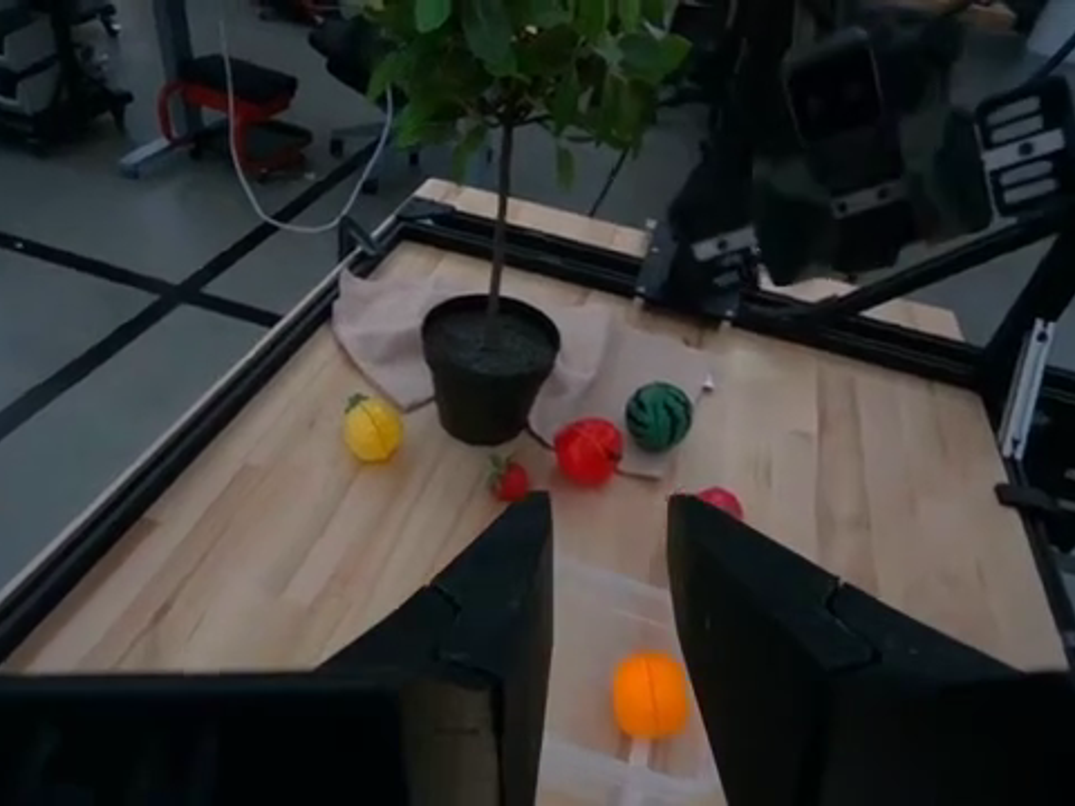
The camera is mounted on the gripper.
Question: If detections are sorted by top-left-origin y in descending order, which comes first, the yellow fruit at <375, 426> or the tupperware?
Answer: the tupperware

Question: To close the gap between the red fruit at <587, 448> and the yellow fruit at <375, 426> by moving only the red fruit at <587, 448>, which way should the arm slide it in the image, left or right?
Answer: left

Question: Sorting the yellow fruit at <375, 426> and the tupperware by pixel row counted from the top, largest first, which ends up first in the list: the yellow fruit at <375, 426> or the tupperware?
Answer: the tupperware

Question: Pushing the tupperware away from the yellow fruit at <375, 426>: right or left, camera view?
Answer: right

